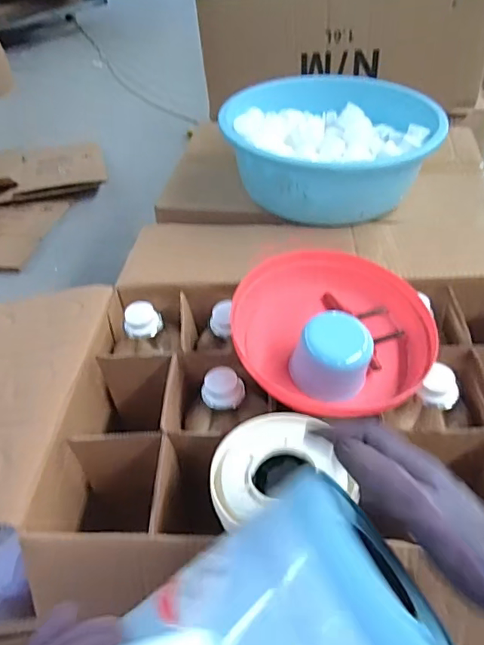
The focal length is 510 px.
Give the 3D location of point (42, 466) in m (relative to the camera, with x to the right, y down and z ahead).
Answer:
(-0.209, 0.151, 0.535)

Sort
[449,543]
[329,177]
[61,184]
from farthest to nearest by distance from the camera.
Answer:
1. [61,184]
2. [329,177]
3. [449,543]

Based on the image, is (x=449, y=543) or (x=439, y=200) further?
(x=439, y=200)

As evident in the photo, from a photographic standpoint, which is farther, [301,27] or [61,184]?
[61,184]

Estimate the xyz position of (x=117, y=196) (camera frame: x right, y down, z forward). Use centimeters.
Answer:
(-46.8, -47.4, 191.8)

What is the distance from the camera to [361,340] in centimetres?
54.7

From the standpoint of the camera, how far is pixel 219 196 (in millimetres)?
918

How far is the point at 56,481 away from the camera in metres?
0.57

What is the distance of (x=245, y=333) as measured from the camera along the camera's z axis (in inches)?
23.67

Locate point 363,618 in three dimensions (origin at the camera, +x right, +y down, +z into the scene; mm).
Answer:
(56, 138, 238)

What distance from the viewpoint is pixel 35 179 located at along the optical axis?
2014 millimetres

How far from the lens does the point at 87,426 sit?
66.9 cm

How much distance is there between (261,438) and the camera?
19.55 inches

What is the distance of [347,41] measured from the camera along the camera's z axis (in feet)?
3.34

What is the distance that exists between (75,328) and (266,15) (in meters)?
0.74

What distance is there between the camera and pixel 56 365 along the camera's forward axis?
2.042 ft

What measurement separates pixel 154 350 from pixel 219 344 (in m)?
0.09

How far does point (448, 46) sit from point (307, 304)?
2.348ft

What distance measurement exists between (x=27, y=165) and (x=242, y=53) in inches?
54.48

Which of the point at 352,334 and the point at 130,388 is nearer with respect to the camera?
the point at 352,334

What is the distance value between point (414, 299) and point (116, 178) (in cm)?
167.3

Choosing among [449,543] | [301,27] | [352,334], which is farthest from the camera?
[301,27]

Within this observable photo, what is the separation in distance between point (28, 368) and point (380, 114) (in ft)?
2.33
